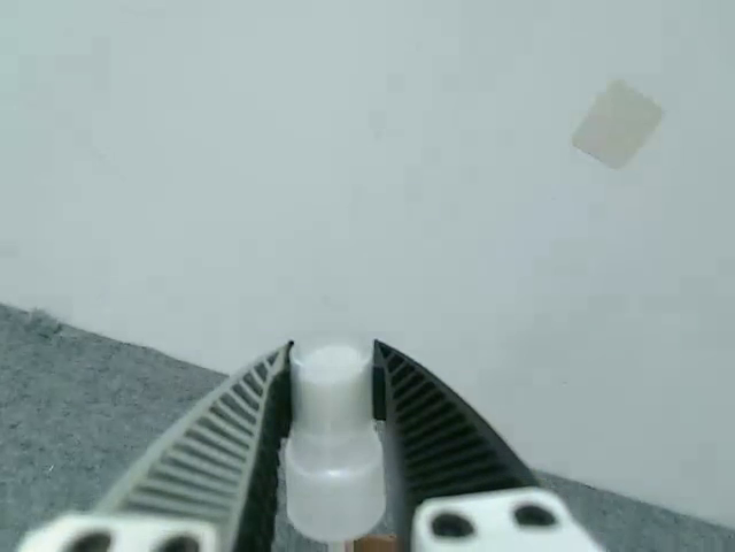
(1) Depth to the spot at pixel (x=493, y=209), please.
Solution: approximately 46 cm
(2) Depth to the spot at pixel (x=177, y=62), please.
Solution: approximately 42 cm
(3) Depth to the spot at pixel (x=140, y=108), please.
Solution: approximately 44 cm
(4) Depth to the spot at pixel (x=47, y=353), please.
Solution: approximately 44 cm
(5) Depth to the spot at pixel (x=371, y=24), please.
Solution: approximately 40 cm
(6) Depth to the spot at pixel (x=66, y=449), please.
Solution: approximately 37 cm
(7) what depth is the spot at pixel (x=132, y=366) at
Solution: approximately 47 cm
